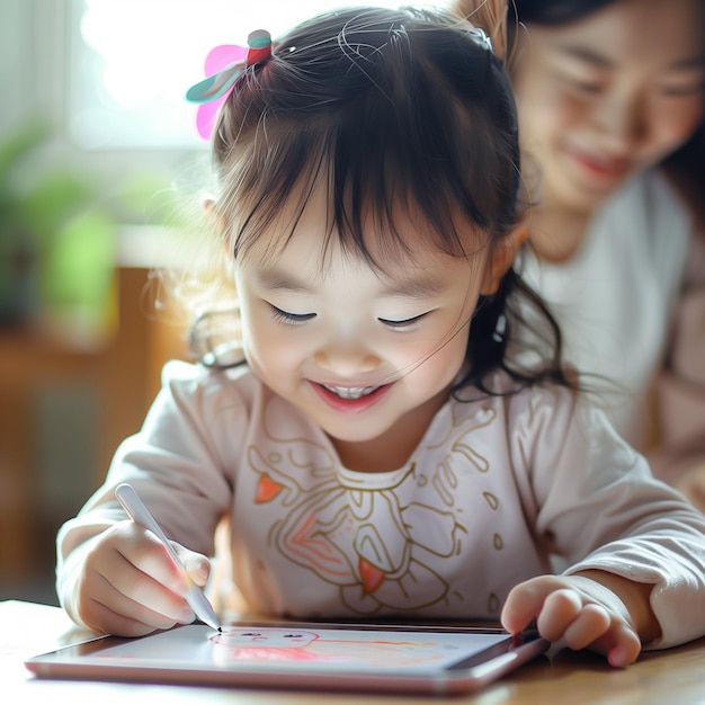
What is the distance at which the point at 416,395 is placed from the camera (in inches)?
30.1

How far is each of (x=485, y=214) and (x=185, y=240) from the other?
30 cm

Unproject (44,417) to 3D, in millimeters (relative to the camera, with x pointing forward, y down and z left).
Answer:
(2453, 147, 697)

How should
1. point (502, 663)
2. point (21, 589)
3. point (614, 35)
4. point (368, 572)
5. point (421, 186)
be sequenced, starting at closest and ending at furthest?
1. point (502, 663)
2. point (421, 186)
3. point (368, 572)
4. point (614, 35)
5. point (21, 589)

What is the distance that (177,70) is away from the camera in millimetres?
2352

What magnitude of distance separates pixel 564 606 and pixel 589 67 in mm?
900

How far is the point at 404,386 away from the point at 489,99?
0.68 feet

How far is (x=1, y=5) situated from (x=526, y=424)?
85.6 inches

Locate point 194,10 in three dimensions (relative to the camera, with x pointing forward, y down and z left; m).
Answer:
(2.35, -0.74, 0.34)

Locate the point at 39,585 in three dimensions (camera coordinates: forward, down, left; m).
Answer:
(2.03, 0.43, 0.58)

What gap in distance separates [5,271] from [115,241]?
238mm

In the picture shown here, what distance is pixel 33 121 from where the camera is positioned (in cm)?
232

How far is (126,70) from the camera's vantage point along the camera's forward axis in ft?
7.98

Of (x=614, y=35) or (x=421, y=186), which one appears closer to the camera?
(x=421, y=186)

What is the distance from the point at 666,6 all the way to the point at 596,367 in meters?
0.46

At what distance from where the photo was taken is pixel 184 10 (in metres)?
2.35

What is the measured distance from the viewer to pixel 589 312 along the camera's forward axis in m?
1.44

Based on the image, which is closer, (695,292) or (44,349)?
(695,292)

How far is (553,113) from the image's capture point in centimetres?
134

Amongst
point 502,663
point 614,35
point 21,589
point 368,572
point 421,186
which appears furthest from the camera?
point 21,589

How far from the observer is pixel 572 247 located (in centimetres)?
146

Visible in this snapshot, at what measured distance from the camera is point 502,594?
83cm

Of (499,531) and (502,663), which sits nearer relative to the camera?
(502,663)
